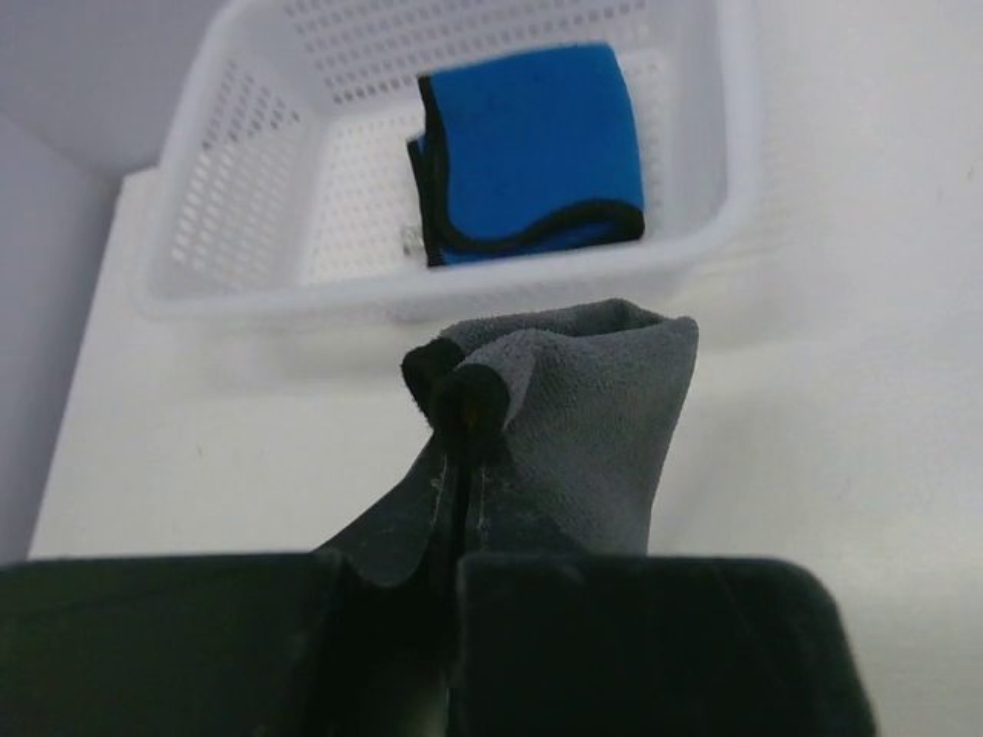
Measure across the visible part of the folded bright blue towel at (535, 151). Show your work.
True size ≈ 15.3 cm
Endpoints: (411, 168), (638, 138)
Apparent size = √((638 - 411)² + (168 - 138)²) = 229 px
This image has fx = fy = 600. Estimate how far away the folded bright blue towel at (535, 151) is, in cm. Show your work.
Depth = focal length · true size / apparent size = 600 · 15.3 / 229 = 40.1 cm
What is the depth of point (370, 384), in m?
0.39
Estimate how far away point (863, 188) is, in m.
0.33
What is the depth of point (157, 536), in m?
0.41
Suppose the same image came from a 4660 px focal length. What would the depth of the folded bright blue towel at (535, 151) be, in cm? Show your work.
Depth = focal length · true size / apparent size = 4660 · 15.3 / 229 = 311.3 cm
